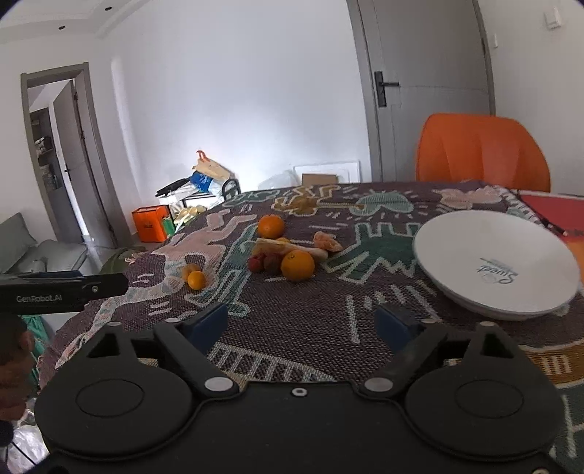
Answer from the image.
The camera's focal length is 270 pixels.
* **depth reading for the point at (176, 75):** 1742 mm
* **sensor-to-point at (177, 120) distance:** 1934 mm
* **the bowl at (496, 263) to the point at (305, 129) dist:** 1669 mm
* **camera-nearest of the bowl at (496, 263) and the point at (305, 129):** The bowl at (496, 263)
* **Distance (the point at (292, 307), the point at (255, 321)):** 41 mm
